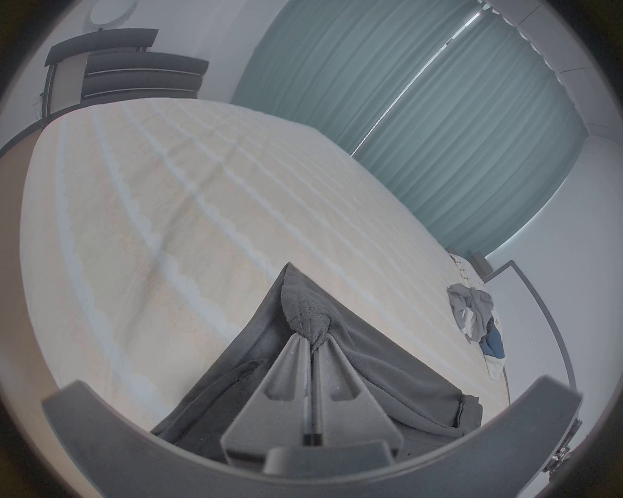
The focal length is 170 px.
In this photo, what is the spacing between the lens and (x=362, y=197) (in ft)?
1.755

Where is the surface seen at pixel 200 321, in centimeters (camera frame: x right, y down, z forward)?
(-8.5, 5.6, 10.9)

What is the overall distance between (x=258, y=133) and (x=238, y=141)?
12.8 centimetres

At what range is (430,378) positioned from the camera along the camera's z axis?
0.185 meters

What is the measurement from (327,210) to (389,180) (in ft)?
4.580

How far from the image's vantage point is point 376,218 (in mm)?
480

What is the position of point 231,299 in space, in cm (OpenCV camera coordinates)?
(-6.9, 4.4, 13.5)

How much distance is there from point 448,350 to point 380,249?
0.977 feet

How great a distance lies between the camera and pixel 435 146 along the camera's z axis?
3.630 feet

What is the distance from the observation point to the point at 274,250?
0.198 m

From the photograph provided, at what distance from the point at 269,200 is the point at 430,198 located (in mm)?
1647

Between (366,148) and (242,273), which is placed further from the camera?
(366,148)

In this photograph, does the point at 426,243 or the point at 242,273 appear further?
the point at 426,243

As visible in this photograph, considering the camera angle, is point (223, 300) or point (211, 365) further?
point (223, 300)

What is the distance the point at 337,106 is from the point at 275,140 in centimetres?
136.9

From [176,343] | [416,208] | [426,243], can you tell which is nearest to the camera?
[176,343]

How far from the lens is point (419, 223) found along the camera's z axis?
1.040m

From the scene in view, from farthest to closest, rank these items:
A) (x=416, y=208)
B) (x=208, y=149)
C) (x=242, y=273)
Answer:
(x=416, y=208)
(x=208, y=149)
(x=242, y=273)

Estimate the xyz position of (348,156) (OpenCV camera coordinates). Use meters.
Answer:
(0.249, -0.606, 1.006)

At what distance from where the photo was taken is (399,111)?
1.101 metres

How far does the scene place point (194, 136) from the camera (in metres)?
0.243

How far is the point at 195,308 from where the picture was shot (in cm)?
11.3

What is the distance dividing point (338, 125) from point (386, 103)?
49.3cm
